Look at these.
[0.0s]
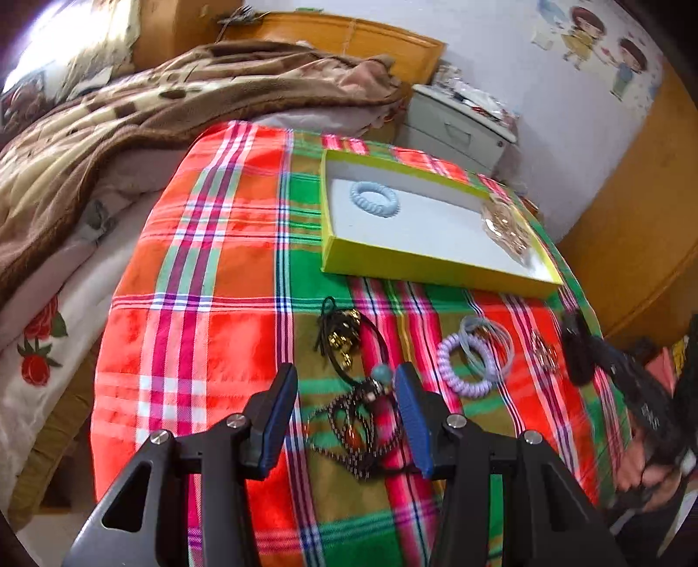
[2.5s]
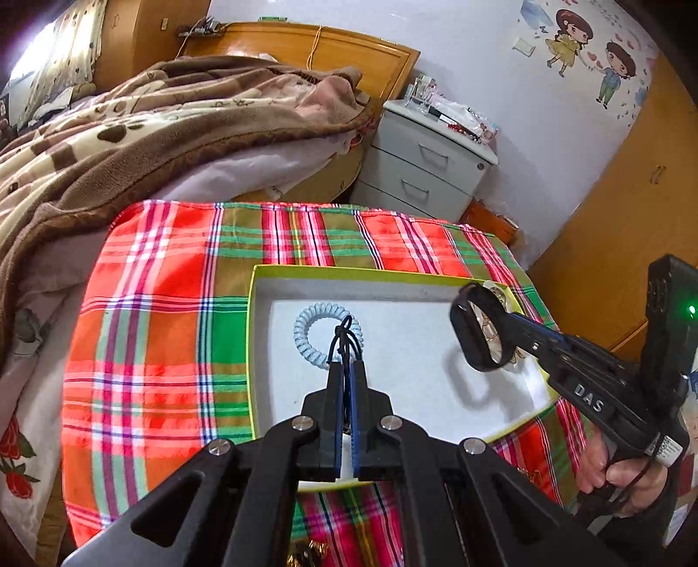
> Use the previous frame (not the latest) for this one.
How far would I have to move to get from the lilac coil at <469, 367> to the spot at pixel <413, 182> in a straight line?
22.1cm.
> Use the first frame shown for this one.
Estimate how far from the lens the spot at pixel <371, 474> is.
12.1cm.
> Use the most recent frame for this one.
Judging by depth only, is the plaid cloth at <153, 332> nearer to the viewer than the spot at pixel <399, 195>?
Yes.
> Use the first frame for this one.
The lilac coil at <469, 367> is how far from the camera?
18.2cm.
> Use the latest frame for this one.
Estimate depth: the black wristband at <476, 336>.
16.3cm.
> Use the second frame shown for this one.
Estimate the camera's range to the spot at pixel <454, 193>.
79.6cm.
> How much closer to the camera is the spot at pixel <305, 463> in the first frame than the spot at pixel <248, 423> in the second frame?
3.0cm.
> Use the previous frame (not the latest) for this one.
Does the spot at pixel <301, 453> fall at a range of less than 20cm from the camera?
Yes.
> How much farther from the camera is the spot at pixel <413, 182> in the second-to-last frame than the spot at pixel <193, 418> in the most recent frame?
15.5cm.
